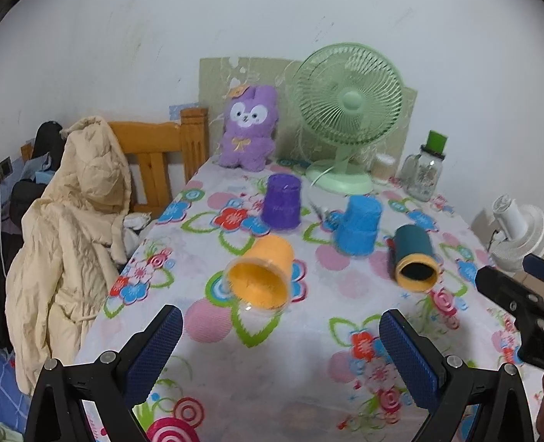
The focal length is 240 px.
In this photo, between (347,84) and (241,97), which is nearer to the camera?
(347,84)

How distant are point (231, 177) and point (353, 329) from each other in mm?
423

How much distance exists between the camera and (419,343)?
0.233 feet

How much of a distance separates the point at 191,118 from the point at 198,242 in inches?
15.09

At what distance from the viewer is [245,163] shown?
1.872 feet

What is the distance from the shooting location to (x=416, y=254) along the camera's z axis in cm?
27.7

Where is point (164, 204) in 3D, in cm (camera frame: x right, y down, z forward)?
(-35.8, -5.8, 73.5)

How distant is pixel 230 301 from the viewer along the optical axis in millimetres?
269

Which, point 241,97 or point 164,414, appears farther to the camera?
point 241,97

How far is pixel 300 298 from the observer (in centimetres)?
27.8

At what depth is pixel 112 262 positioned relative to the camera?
0.425 meters

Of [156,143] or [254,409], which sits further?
[156,143]

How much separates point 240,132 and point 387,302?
0.469 meters

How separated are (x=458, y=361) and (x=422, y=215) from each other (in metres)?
0.518

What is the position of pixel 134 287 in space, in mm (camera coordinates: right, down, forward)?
(-183, 84, 268)

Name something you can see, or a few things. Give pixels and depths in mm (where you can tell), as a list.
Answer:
- coat-draped wooden chair [84,201]: 505 mm
- purple plush toy [248,128]: 528 mm
- blue cup [359,225]: 322 mm
- orange cup [262,273]
- green desk fan [348,117]: 391 mm
- purple cup [281,201]: 359 mm

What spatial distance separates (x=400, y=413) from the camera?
153 mm

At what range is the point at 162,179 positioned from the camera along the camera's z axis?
0.682 metres
